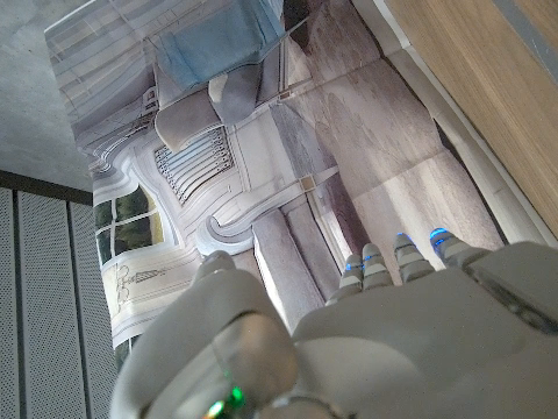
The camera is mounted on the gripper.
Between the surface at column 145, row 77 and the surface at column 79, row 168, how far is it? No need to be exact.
~30 inches
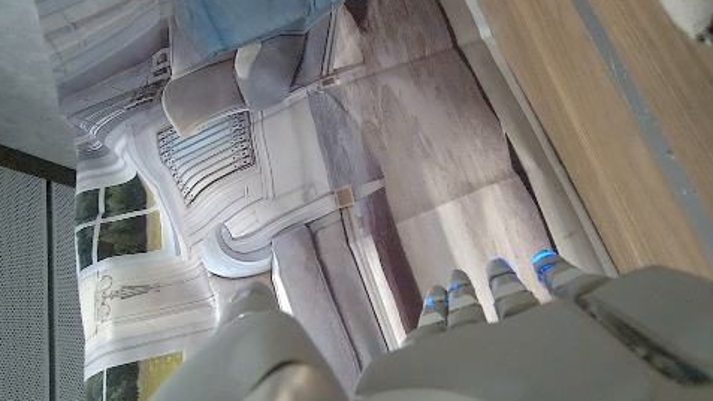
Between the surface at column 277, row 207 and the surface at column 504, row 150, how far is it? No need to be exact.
~13 inches
